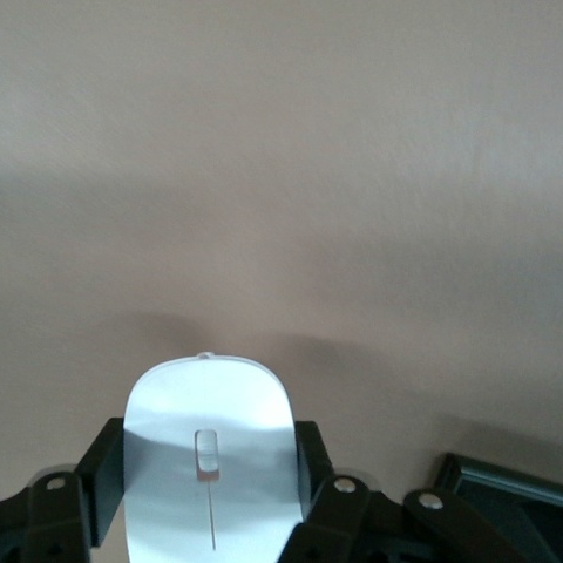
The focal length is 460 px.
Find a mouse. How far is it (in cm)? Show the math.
Pixel: (211, 493)
Edge pixels: (124, 458), (296, 458)
Size in the image = 296 - 124 = 172 px
Real size ~ 5.2 cm
Depth = focal length * real size / size in the image = 460 * 5.2 / 172 = 13.9 cm
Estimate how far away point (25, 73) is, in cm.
19.3
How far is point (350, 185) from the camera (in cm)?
19.7
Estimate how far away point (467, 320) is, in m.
0.206
